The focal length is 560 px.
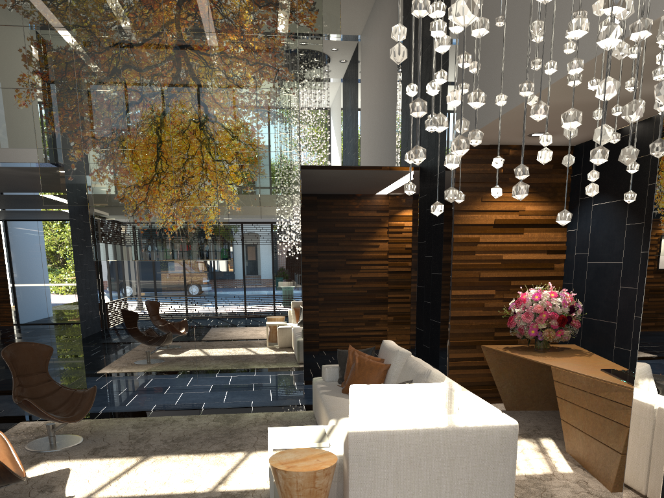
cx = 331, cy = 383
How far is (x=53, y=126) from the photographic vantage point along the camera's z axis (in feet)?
18.8

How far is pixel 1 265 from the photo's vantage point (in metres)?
14.9

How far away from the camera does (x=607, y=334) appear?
17.9 ft

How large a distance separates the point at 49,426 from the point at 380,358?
10.1 ft

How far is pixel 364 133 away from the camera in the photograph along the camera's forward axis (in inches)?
274

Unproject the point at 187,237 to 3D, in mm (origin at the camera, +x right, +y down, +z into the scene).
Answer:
(-1575, -1590, 6103)

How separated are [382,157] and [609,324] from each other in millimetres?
3476

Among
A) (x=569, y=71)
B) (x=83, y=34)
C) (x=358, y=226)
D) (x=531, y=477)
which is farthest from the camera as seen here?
(x=358, y=226)

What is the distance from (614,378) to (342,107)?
15.5 feet

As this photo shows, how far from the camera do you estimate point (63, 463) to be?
464 centimetres

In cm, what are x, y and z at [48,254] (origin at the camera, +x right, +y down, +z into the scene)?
(-774, -352, 1529)

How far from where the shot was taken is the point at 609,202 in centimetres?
535

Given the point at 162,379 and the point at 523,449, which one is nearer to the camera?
the point at 523,449

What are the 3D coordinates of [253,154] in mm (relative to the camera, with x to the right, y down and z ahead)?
(-846, -2462, 6003)

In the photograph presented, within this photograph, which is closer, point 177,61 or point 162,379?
point 177,61

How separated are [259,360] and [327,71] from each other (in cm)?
364

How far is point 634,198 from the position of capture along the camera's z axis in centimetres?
178

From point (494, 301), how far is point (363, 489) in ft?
12.0

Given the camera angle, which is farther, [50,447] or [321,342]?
[321,342]

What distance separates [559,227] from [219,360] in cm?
438

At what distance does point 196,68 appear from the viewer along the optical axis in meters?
5.77

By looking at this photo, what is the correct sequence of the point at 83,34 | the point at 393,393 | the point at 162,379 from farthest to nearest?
the point at 162,379 > the point at 83,34 > the point at 393,393

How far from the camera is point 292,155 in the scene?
605 cm
